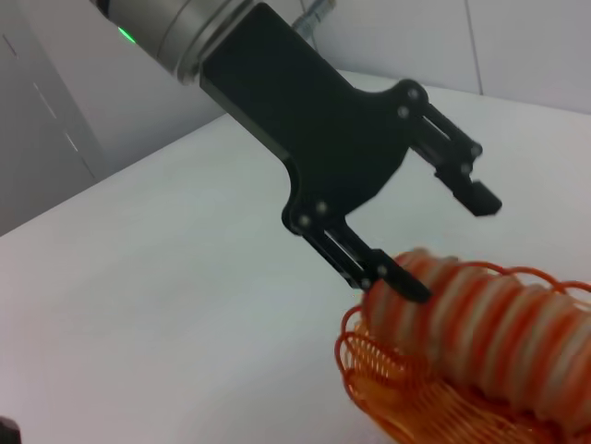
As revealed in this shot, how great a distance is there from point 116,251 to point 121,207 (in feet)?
0.403

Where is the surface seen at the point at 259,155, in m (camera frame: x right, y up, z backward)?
(-0.057, 0.091, -0.755)

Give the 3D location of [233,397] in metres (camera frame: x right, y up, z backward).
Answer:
(-0.049, -0.125, -0.405)

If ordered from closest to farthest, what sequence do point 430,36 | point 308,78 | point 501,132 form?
point 308,78 → point 501,132 → point 430,36

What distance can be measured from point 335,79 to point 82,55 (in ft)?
2.469

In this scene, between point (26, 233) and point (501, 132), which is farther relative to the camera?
point (26, 233)

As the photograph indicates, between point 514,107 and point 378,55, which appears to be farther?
point 378,55

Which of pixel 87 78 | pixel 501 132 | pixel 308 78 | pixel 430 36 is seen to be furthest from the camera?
pixel 87 78

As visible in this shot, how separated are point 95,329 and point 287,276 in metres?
0.198

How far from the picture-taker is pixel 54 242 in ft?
2.480

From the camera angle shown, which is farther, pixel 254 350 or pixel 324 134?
pixel 254 350

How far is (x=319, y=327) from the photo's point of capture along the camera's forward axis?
0.431m

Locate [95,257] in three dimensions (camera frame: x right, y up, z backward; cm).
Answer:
(-24.8, -4.1, -67.7)

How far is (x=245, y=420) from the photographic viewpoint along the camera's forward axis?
0.383 m

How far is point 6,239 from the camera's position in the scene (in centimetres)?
83.2

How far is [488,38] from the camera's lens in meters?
0.620

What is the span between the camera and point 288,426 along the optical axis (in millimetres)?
366

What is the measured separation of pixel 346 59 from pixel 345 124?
0.725 meters

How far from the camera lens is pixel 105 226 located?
2.437 ft

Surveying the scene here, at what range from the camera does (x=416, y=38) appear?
731 mm

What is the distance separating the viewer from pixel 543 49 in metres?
0.563

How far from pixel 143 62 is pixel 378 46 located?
14.74 inches
